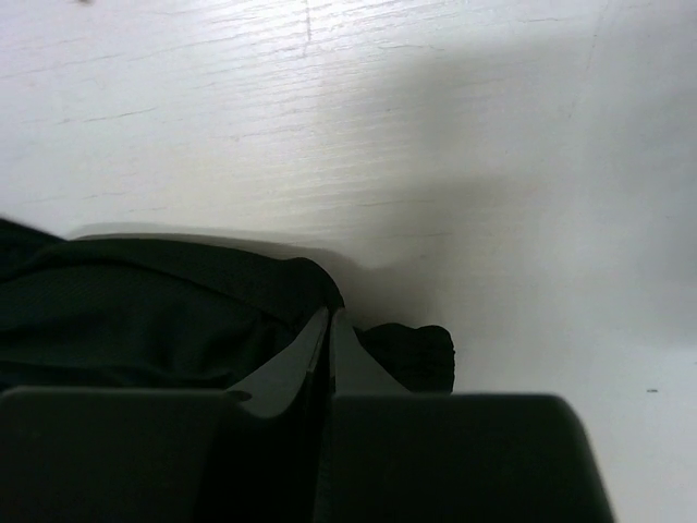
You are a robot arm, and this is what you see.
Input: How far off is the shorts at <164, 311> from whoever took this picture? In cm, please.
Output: 17.9 centimetres.
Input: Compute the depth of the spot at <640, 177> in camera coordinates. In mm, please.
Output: 144 millimetres.
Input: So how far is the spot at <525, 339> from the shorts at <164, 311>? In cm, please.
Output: 15.3 centimetres.
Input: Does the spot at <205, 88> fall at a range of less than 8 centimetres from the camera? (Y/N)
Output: N.
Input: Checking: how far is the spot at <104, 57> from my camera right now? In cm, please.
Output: 14.7 centimetres.
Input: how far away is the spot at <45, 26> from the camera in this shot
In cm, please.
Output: 14.5 centimetres.
